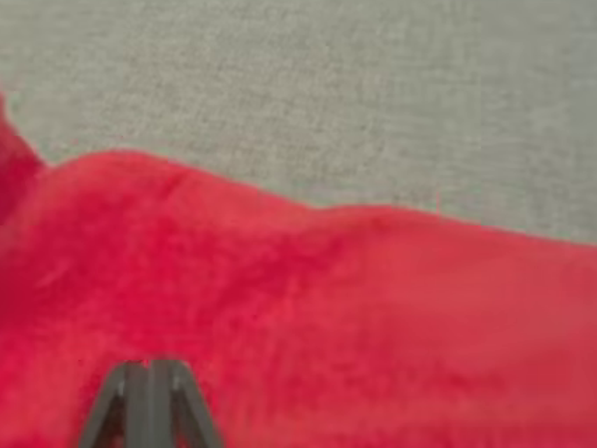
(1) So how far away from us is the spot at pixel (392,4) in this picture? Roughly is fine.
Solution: 0.22 m.
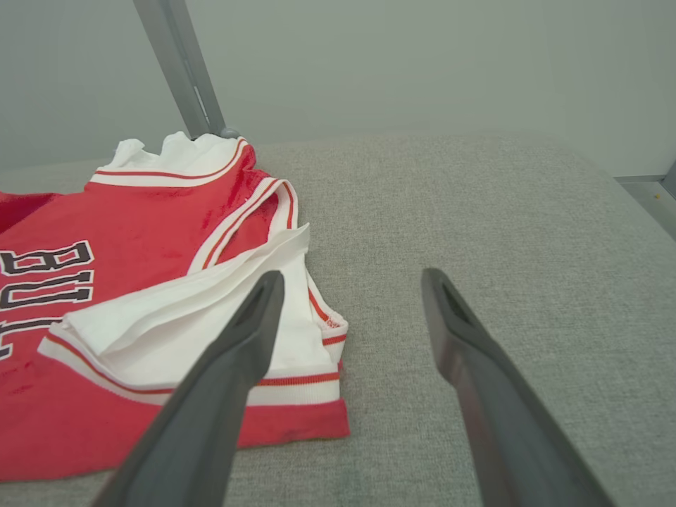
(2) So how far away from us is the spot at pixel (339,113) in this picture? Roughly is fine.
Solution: 0.63 m.
